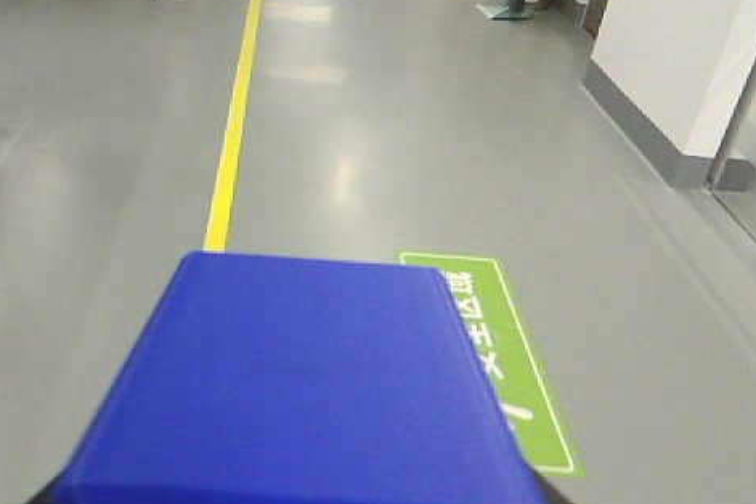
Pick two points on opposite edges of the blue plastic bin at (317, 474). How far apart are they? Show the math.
Actual size ~ 4.7 cm
Edges: (63, 474), (532, 474)
Size in pixels = 532 - 63 = 469 px
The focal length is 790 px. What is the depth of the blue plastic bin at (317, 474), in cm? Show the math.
Depth = focal length * actual size / size in pixels = 790 * 4.7 / 469 = 7.9 cm
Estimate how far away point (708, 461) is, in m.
1.58
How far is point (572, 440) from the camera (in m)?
1.59
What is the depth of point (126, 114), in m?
2.70
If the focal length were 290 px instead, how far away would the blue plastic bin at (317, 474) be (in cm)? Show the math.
Depth = focal length * actual size / size in pixels = 290 * 4.7 / 469 = 2.9 cm
